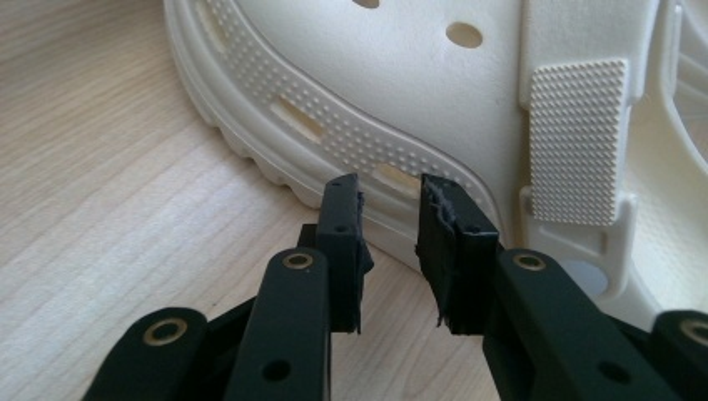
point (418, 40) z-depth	93 mm.
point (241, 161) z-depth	133 mm.
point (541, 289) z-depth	66 mm.
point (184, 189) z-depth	124 mm.
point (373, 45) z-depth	93 mm.
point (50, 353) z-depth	101 mm.
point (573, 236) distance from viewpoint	95 mm.
